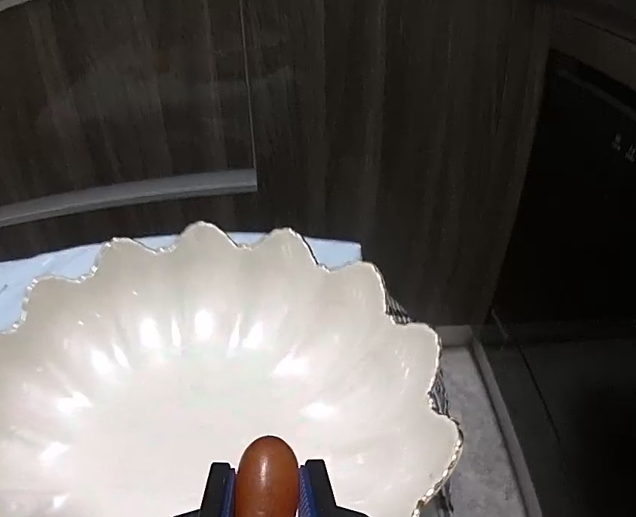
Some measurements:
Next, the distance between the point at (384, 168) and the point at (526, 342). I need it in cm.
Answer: 35.7 cm
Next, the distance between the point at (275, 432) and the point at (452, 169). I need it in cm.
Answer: 55.4 cm
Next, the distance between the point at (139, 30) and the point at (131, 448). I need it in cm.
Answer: 51.3 cm
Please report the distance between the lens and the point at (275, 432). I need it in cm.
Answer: 25.8 cm
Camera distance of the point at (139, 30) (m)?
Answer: 0.521 m
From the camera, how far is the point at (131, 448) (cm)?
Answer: 24.6 cm
